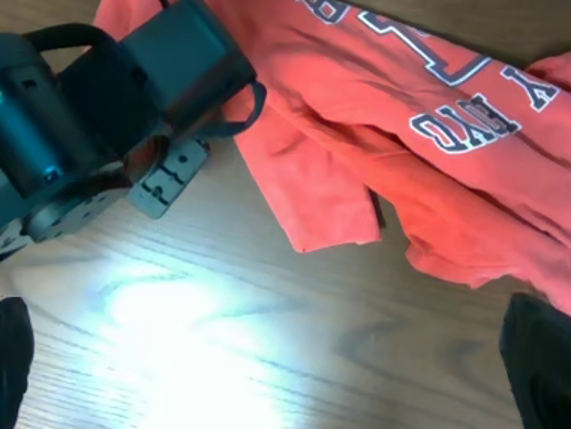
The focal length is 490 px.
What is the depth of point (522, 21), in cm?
43.5
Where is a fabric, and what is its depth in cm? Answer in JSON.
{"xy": [508, 153], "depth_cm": 37.7}
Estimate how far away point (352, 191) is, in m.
0.417
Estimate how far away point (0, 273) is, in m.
0.468
